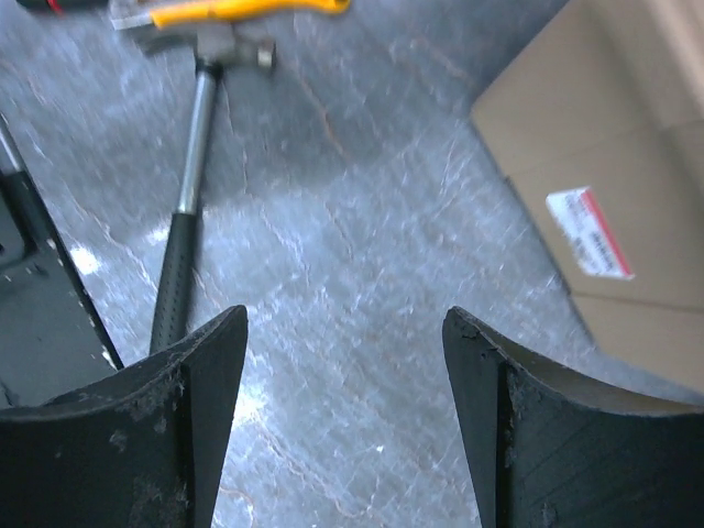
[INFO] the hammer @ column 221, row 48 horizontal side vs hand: Left
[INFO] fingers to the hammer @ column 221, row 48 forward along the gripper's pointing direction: 18.5 cm
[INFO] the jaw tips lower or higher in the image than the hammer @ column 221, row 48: Lower
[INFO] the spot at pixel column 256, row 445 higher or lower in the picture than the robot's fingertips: Lower
